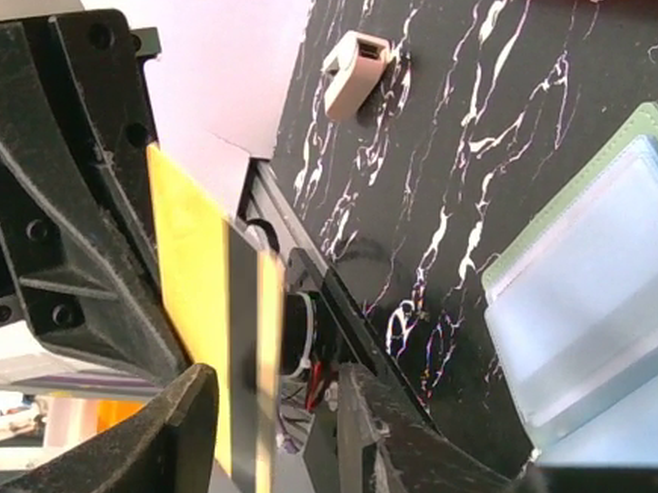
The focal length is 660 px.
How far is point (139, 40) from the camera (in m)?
0.21
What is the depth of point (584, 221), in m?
0.23
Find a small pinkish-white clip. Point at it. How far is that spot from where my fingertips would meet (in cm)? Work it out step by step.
Where the fingertips would meet: pixel (272, 376), depth ≈ 14.9 cm
Small pinkish-white clip: pixel (360, 56), depth ≈ 43.5 cm
Ahead = object depth − fingertip depth = 43.5 − 14.9 = 28.6 cm
Right of the fingertips ≈ 4.4 cm
Down from the fingertips ≈ -17.8 cm
Total distance = √(ahead² + right² + down²) = √(28.6² + 4.4² + (-17.8)²) = 34.0 cm
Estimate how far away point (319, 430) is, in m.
0.47
